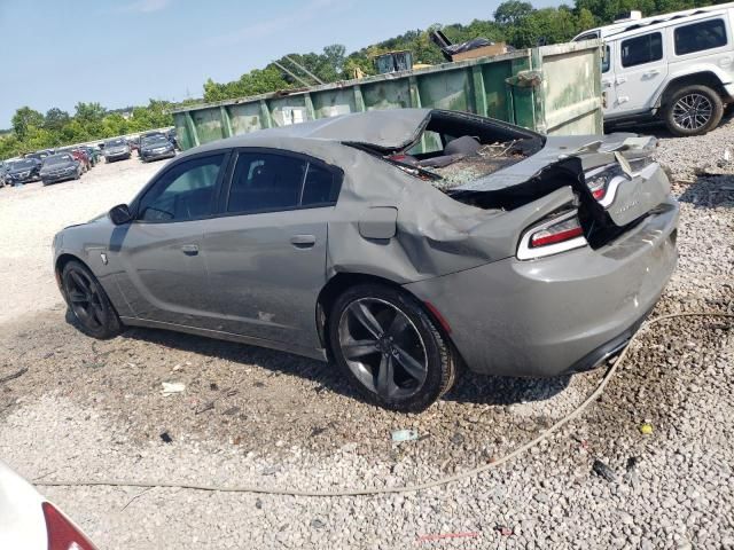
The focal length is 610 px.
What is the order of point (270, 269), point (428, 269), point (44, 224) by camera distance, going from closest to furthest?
point (428, 269)
point (270, 269)
point (44, 224)

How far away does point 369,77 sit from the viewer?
723 centimetres

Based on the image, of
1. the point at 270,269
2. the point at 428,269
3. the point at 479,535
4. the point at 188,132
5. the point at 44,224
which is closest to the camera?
the point at 479,535

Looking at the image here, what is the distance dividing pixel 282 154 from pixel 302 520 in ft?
6.90

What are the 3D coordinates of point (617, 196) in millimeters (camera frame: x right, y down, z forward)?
(1256, -394, 3035)

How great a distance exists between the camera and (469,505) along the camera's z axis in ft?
8.91

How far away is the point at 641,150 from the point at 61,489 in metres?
3.82

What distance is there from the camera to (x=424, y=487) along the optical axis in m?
2.88

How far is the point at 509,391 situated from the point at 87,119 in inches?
3454

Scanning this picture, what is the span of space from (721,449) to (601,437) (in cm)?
51

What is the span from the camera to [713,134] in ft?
34.5

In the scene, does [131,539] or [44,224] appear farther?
[44,224]

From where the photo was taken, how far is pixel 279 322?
12.4 feet

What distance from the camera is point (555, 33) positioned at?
66562 millimetres

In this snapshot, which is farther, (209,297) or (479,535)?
(209,297)

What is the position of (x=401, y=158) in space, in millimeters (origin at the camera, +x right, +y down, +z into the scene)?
(208, -694, 3609)

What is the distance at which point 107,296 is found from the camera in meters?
5.10

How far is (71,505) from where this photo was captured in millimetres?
3178

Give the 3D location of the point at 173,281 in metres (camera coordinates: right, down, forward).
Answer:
(-1.39, 0.05, 4.35)

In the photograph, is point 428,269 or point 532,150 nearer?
point 428,269

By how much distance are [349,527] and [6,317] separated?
559 cm

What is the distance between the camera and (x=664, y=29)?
35.2 feet

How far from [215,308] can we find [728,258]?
3.98 metres
